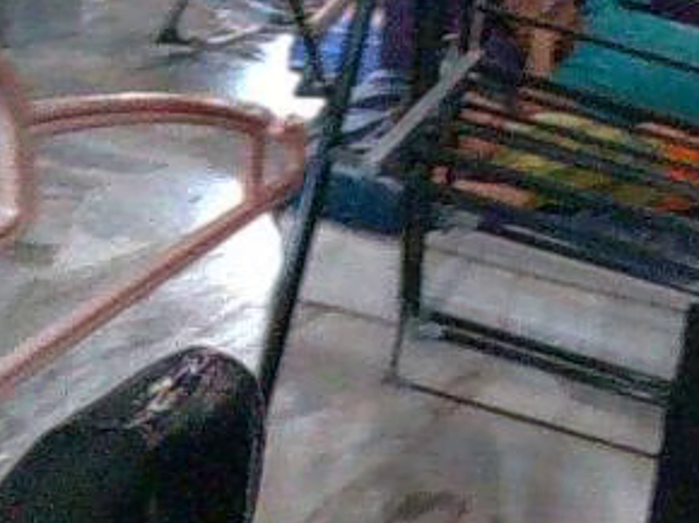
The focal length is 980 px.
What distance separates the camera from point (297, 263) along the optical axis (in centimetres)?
79.0

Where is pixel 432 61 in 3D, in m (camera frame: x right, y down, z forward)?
(0.084, -0.197, 0.985)

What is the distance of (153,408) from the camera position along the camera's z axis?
8.2 centimetres

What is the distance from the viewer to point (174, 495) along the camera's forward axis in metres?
0.08

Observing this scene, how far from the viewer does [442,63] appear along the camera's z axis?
1.01 meters

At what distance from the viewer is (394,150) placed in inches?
31.59

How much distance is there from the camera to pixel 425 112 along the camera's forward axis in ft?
2.79

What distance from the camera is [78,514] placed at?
69 mm

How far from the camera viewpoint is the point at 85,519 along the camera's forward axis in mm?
69

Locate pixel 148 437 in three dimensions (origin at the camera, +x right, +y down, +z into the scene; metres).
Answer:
(-0.015, 0.013, 0.077)

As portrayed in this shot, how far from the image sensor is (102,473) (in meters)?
0.07
